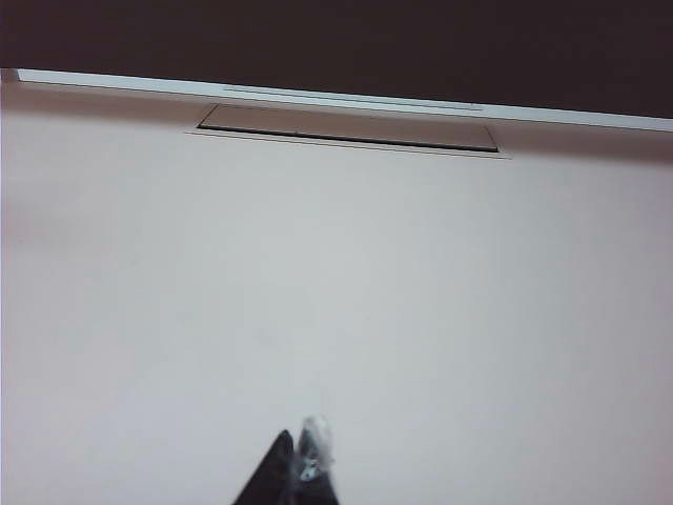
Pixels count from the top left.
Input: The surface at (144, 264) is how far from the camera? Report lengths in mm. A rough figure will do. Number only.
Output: 359
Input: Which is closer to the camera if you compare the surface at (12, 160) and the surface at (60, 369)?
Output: surface at (60, 369)
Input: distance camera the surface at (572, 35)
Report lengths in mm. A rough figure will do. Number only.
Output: 611
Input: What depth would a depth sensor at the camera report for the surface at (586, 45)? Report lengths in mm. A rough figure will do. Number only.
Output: 618
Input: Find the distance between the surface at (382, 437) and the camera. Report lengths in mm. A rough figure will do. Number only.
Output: 250
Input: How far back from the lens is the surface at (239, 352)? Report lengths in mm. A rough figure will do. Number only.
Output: 292
